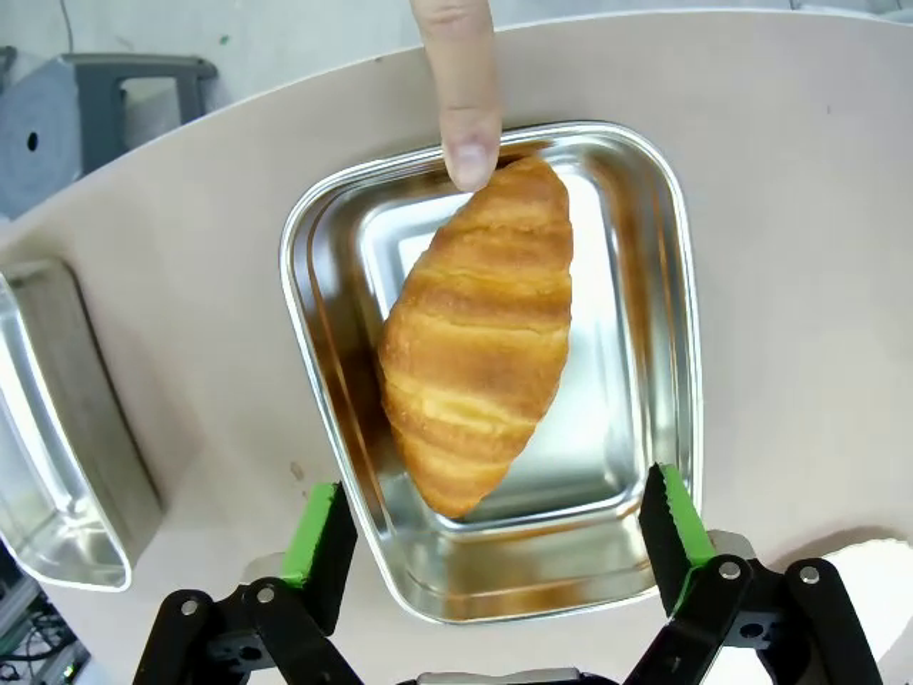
Input: Camera distance of the container at (674, 286)?
Output: 0.162 meters
Input: Can you estimate how wide the croissant at (480, 336) actually is?
Output: 0.064 meters
Input: What is the distance between the camera and the croissant at (480, 336)?
Output: 0.173 meters
